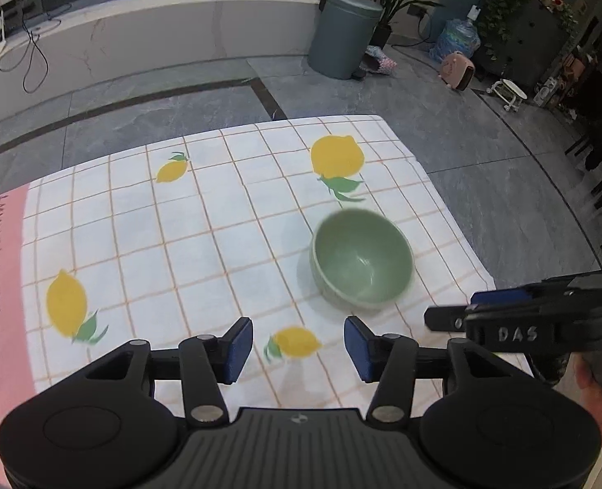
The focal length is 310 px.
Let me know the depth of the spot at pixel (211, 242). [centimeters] It's about 29.5 cm away.
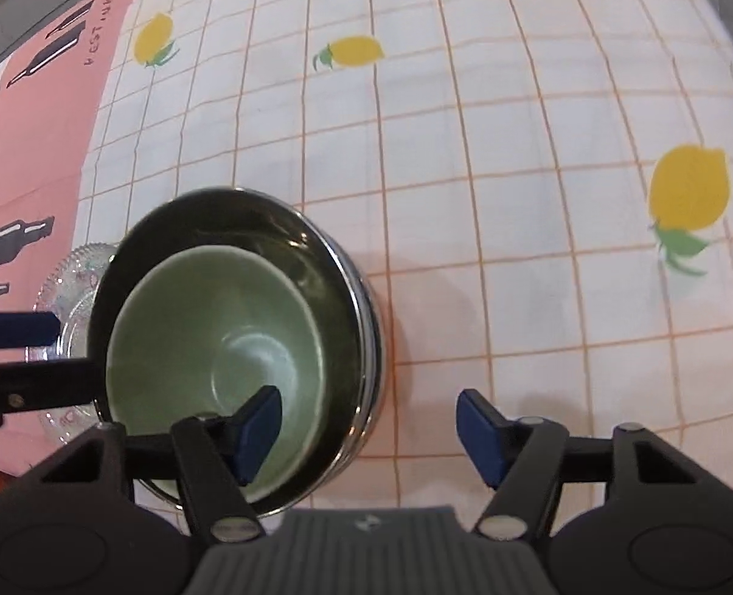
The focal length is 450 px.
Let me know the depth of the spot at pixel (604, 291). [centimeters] It's about 21.4 cm away.
